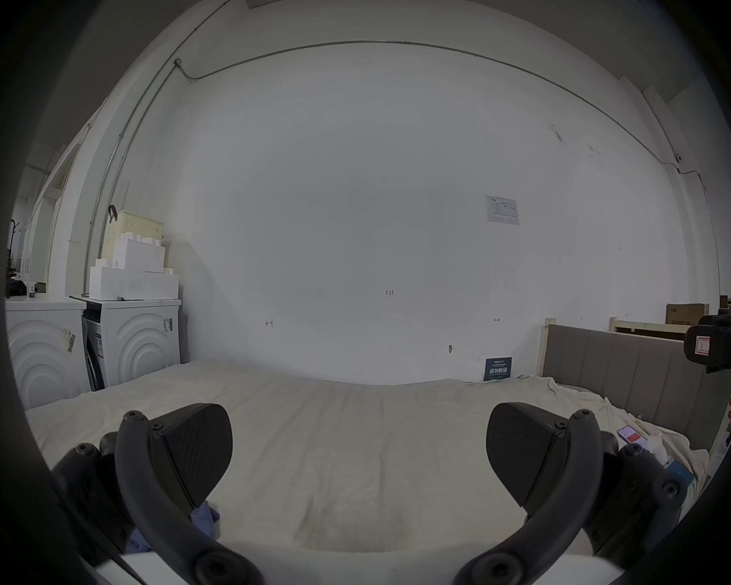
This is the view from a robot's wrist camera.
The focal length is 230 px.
- Need depth of the spot at [481, 327] from the camera.
- Seen from the camera, the spot at [481, 327] lies at a depth of 45.3 in.
- Depth reading at the spot at [544, 369]?
- From where the picture was taken, the spot at [544, 369] is about 39.4 in away.
- Please estimate how far the spot at [173, 263] lies from the spot at [251, 125].
- Measured in 3D, the distance from the spot at [173, 263] to the spot at [251, 125] is 44.3 in.
- Q: distance between the spot at [481, 327] and the spot at [182, 167]?
- Measured point to point, the spot at [481, 327] and the spot at [182, 167] are 93.4 in apart.
